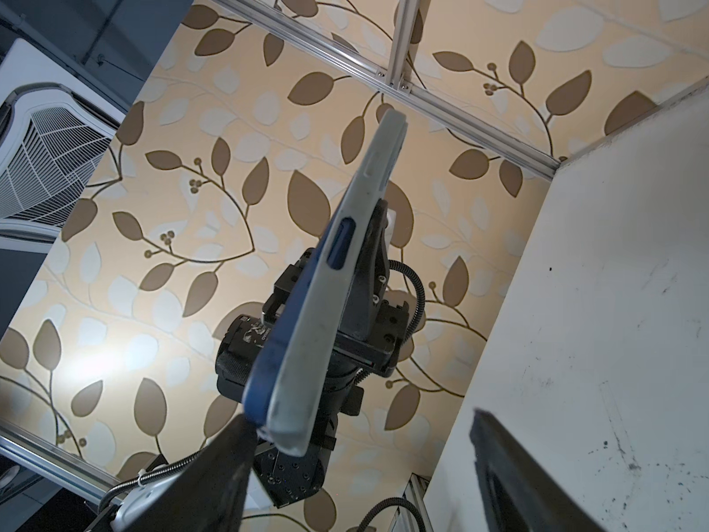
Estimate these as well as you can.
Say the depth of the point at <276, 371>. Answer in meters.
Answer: 0.079 metres
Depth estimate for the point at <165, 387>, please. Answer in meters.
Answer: 0.655 metres
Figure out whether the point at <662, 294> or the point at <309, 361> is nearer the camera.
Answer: The point at <309, 361>
